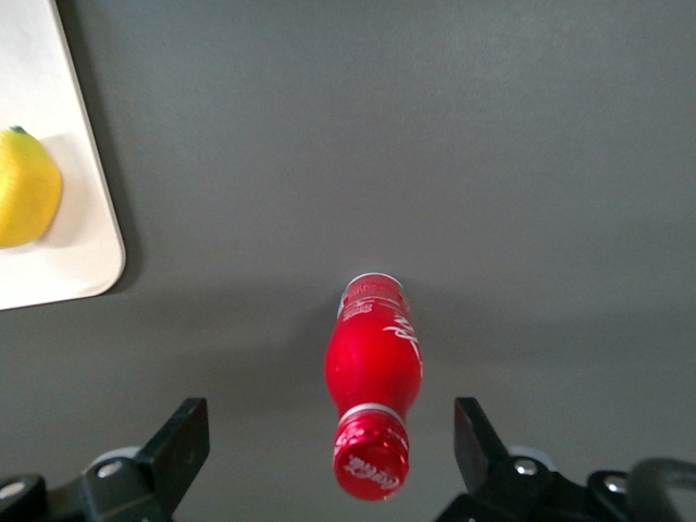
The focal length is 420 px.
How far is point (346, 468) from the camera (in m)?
0.13
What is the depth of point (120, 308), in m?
0.33
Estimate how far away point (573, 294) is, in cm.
31.5
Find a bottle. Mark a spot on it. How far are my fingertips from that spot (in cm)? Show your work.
Where the fingertips would meet: pixel (326, 405), depth ≈ 15.5 cm
Bottle: pixel (373, 364), depth ≈ 17.3 cm
Ahead = object depth − fingertip depth = 17.3 − 15.5 = 1.8 cm
Right of the fingertips ≈ 1.8 cm
Down from the fingertips ≈ -1.1 cm
Straight-line distance = √(ahead² + right² + down²) = √(1.8² + 1.8² + (-1.1)²) = 2.8 cm
